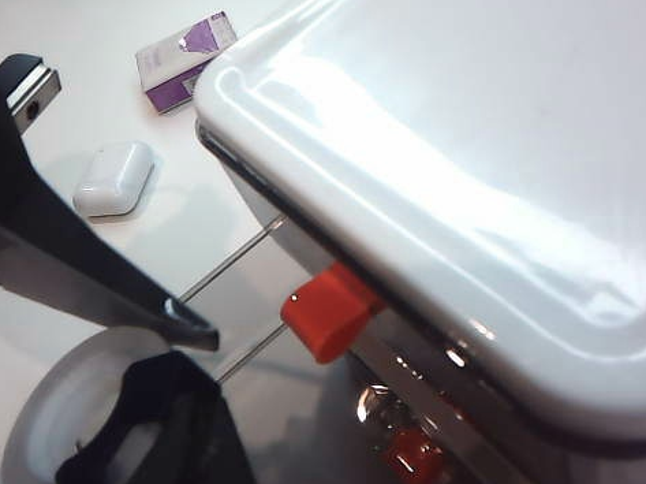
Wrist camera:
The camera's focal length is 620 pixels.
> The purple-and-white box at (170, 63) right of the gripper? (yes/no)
no
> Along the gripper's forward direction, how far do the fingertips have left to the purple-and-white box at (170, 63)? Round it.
roughly 0.36 m
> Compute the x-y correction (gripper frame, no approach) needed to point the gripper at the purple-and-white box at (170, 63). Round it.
left: 0.07 m / down: 0.08 m
